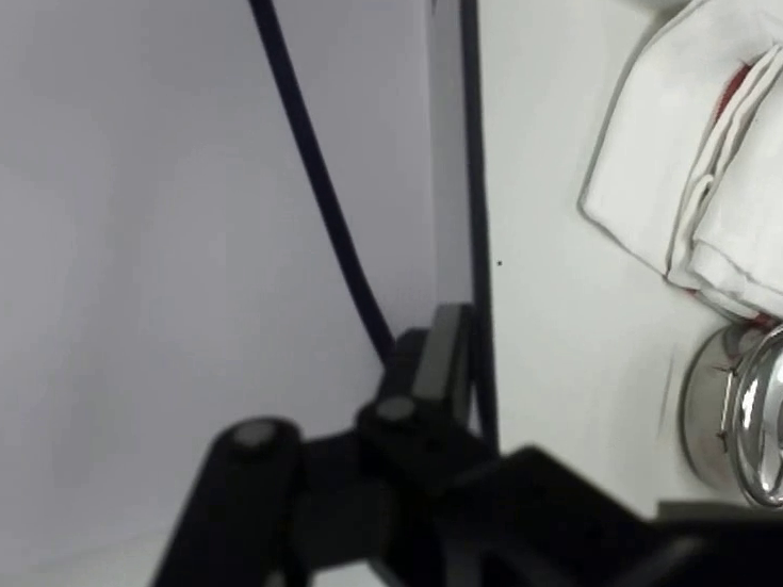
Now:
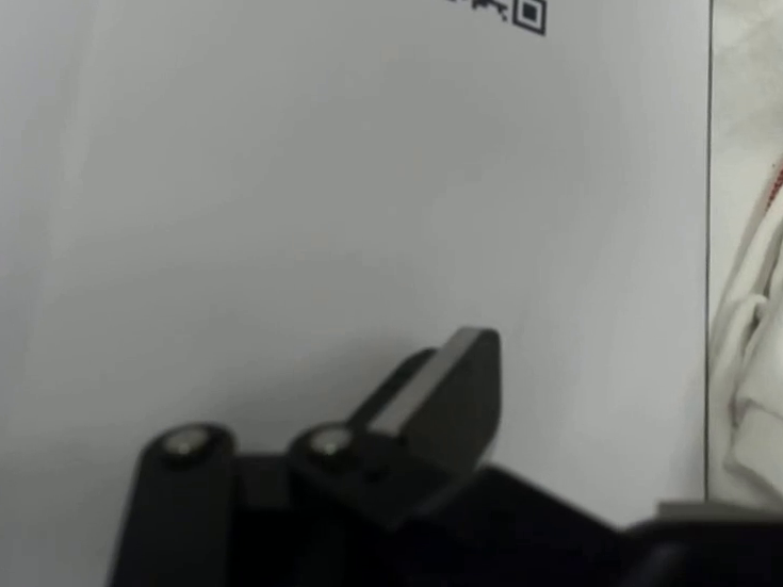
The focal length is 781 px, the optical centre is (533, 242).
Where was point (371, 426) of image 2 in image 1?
on the gripper
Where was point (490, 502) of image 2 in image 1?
on the gripper
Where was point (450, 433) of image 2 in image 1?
on the gripper
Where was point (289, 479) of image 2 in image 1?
on the gripper
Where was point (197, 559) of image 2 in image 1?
on the gripper
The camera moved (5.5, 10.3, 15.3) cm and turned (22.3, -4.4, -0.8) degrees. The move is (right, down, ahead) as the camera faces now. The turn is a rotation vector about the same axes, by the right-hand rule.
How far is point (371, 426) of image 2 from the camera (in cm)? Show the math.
In image 1: it moves with the camera, so can't triangulate
Depth by eye ≈ 11.4 cm
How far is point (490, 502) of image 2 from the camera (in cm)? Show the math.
In image 1: it moves with the camera, so can't triangulate
Depth by eye ≈ 9.1 cm
